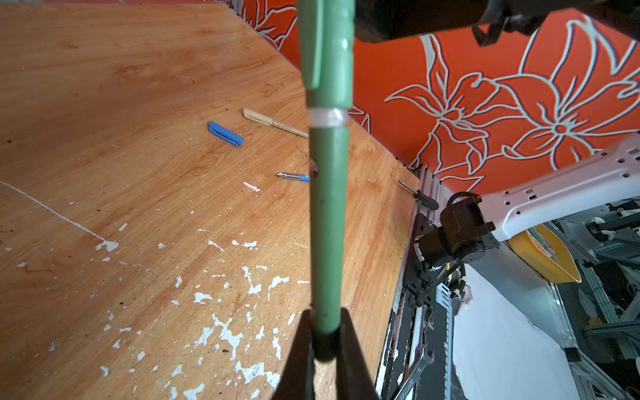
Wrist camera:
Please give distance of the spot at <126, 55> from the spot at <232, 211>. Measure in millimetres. 310 millimetres.
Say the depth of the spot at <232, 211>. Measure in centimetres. 32.2 centimetres.
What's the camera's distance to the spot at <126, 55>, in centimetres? 37.0 centimetres.
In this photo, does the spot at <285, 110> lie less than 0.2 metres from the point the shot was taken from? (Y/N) N.
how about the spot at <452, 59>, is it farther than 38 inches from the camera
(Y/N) N.
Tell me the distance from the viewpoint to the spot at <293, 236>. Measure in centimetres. 34.9 centimetres.
